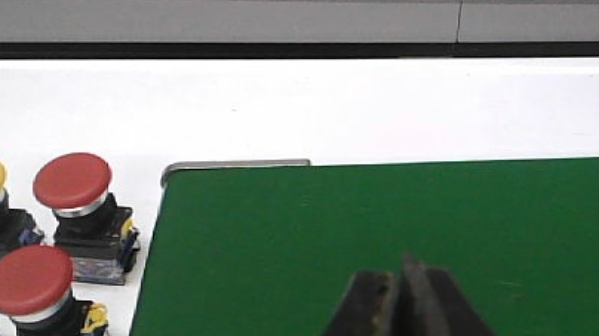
object width the red button seen at (73,179) ... 3.7 centimetres
